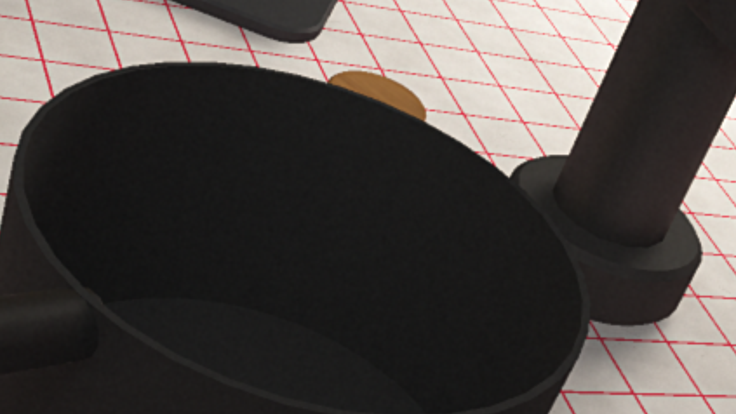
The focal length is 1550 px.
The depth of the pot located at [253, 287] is 0.659 m.
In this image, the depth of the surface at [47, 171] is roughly 0.557 m.
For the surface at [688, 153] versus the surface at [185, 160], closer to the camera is the surface at [185, 160].
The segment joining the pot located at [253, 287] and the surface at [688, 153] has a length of 0.217 m.
